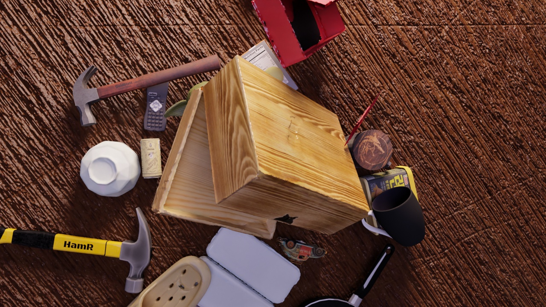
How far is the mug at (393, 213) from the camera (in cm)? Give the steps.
Edges: (362, 221), (424, 221)
Actual size: about 12.5 cm
Apparent size = 424 - 362 = 62 px
Focal length: about 390 px
Distance = focal length * actual size / apparent size = 390 * 12.5 / 62 = 78.6 cm
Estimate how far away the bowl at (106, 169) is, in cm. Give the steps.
Edges: (80, 169), (140, 169)
Actual size: about 12.1 cm
Apparent size = 140 - 80 = 60 px
Distance = focal length * actual size / apparent size = 390 * 12.1 / 60 = 78.7 cm
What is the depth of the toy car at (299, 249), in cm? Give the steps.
Edges: (279, 244), (326, 252)
Actual size: about 10.1 cm
Apparent size = sqrt((326 - 279)^2 + (252 - 244)^2) = 48 px
Distance = focal length * actual size / apparent size = 390 * 10.1 / 48 = 82.1 cm
